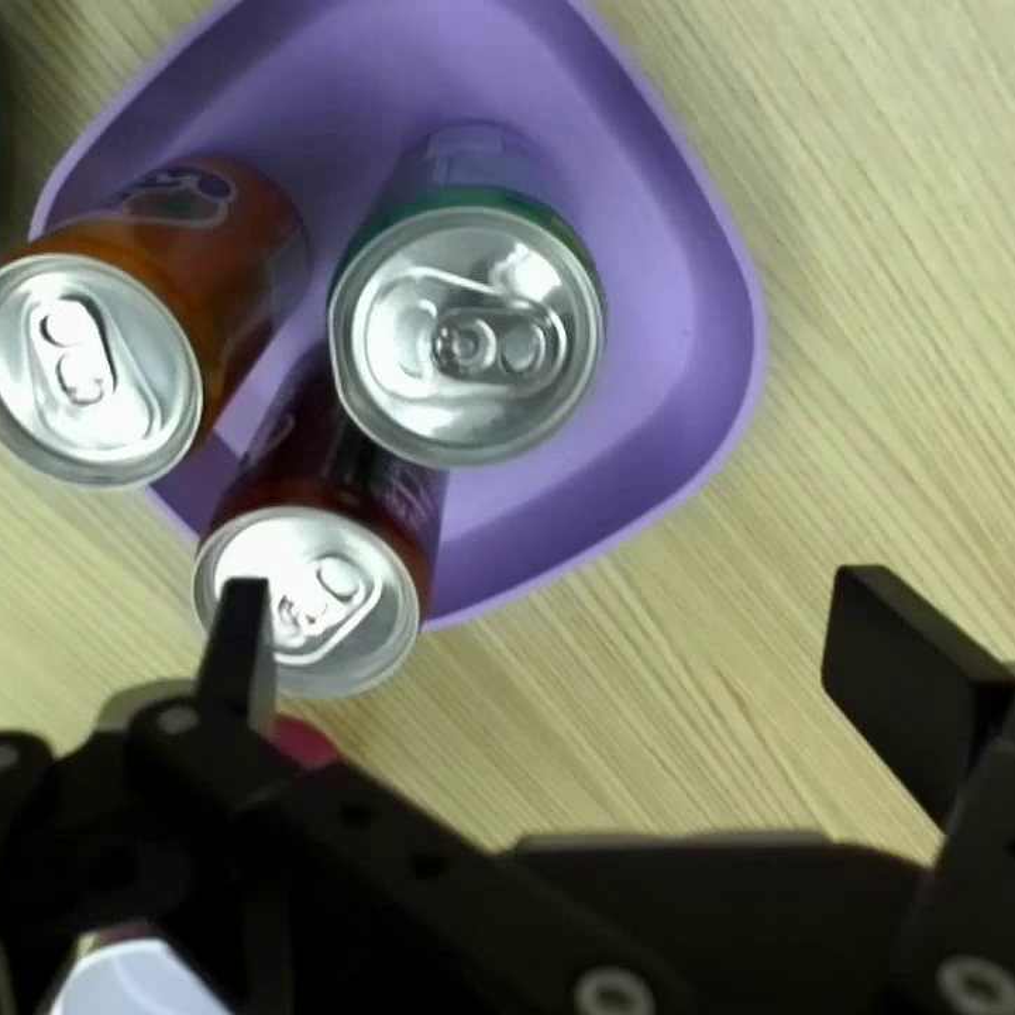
Splitting the image down the middle, would the right piece hold less or more of the orange can near (x=126, y=319) than the left piece?
A: less B: more
Answer: A
Should the operator aim the camera further left or right to frame the purple tray near (x=300, y=86) in the middle?
A: left B: right
Answer: A
